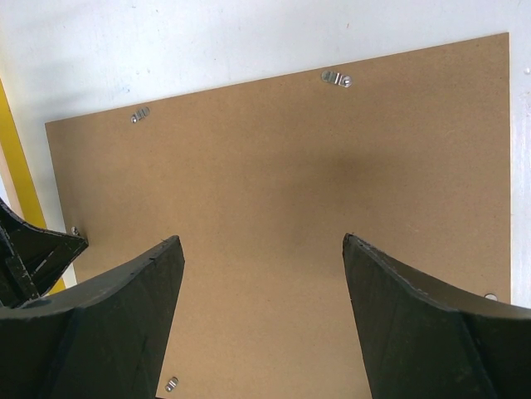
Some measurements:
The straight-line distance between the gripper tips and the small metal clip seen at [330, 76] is 14.9 cm.
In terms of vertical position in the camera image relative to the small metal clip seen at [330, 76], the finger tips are further down.
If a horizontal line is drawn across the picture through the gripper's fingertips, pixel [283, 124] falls above it.
